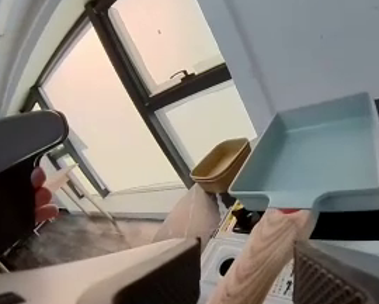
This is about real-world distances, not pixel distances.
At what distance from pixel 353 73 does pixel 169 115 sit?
52.42 inches

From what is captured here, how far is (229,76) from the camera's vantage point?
3.962 feet

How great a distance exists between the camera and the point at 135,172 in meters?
2.404

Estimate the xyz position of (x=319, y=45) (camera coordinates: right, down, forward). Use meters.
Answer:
(0.478, -0.414, 0.652)

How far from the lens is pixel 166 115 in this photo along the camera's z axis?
1720 mm

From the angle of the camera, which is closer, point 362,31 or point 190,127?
point 362,31

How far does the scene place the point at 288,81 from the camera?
0.796 m

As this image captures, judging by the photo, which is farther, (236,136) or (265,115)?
(236,136)

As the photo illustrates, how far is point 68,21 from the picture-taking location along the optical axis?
58.97 inches

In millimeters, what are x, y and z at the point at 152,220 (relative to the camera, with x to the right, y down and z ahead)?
(-379, 664, 2124)

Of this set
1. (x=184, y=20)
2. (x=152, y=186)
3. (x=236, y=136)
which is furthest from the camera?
(x=152, y=186)

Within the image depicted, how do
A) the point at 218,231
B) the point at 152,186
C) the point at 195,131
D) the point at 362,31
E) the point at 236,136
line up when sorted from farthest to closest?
the point at 152,186
the point at 195,131
the point at 236,136
the point at 362,31
the point at 218,231

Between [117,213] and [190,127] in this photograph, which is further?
[117,213]

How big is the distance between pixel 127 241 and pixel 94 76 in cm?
154.6

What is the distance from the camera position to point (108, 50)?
1528mm

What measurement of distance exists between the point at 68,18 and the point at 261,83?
1567 mm

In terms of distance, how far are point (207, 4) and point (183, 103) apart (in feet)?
2.716

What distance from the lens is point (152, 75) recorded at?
155.9 centimetres

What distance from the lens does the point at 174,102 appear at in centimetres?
154.1

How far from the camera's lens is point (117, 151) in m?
2.342

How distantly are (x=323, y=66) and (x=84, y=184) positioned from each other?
11.172 feet

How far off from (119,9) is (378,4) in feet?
5.082

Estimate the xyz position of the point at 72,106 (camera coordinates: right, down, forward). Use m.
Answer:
(-1.318, -0.481, 2.337)
